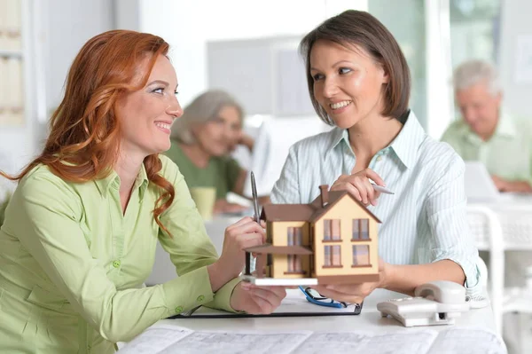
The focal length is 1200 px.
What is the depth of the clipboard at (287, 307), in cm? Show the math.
Opposite edges: (170, 317), (360, 312)
Real size across the view ~ 32.3 cm
Apparent size = sqrt((360 - 170)**2 + (317 - 312)**2) = 190 px
Distance = focal length * real size / apparent size = 1200 * 32.3 / 190 = 204.0 cm
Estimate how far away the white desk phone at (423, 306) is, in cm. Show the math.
Opposite edges: (377, 309), (469, 302)
Real size across the view ~ 14.5 cm
Apparent size = sqrt((469 - 377)**2 + (309 - 302)**2) = 92 px
Distance = focal length * real size / apparent size = 1200 * 14.5 / 92 = 189.1 cm
